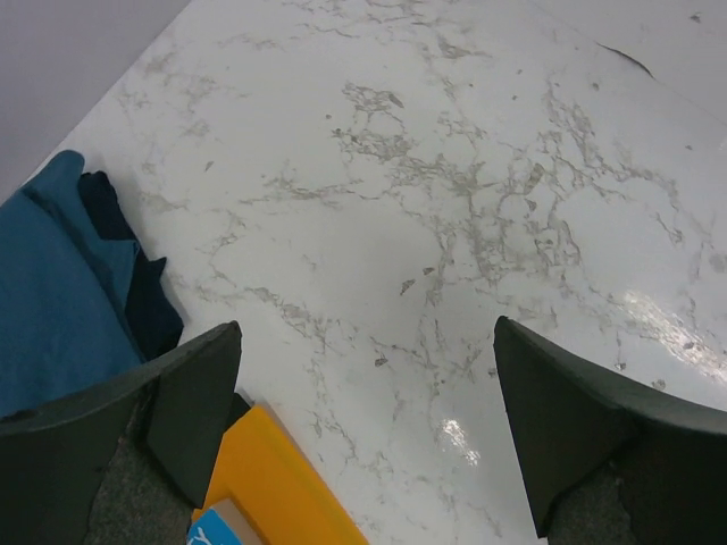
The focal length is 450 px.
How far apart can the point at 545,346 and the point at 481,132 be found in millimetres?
279

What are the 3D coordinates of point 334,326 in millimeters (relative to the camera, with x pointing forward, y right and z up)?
(361, -28, -42)

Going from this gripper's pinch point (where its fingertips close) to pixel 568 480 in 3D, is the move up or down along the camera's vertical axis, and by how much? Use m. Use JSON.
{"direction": "down", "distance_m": 0.025}

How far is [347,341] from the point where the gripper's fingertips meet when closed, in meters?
0.210

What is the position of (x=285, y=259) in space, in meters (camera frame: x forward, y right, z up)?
(0.384, -0.072, 0.013)

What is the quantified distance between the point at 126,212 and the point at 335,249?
0.230m

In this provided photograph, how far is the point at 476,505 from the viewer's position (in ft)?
1.009

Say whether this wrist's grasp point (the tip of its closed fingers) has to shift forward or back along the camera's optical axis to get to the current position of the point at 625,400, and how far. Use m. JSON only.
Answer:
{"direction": "back", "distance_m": 0.069}

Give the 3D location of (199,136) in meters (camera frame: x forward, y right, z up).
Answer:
(0.436, -0.168, 0.135)

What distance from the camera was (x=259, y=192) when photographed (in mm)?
404

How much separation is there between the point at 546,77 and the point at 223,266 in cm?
31.4

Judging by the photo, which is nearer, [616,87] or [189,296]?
[616,87]

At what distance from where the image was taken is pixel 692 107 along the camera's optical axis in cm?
31.7

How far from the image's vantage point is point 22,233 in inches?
14.94

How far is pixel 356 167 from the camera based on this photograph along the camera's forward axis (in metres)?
0.382

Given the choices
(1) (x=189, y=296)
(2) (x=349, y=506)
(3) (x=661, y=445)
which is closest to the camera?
(3) (x=661, y=445)

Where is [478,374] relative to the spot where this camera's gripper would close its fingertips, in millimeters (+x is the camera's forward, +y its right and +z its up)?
(174, 81, -54)

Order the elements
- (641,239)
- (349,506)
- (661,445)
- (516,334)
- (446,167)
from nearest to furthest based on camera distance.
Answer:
(661,445), (516,334), (641,239), (349,506), (446,167)

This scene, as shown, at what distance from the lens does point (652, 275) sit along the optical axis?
11.97 inches

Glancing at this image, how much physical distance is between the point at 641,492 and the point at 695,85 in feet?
1.178

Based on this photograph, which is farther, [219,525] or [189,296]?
[189,296]

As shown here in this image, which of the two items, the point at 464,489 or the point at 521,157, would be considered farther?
the point at 521,157

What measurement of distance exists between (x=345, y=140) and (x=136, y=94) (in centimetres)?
25.2

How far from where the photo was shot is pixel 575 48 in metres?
0.349

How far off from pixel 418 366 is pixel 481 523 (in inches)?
4.52

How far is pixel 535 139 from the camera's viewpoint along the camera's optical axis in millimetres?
344

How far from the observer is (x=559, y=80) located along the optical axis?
0.347m
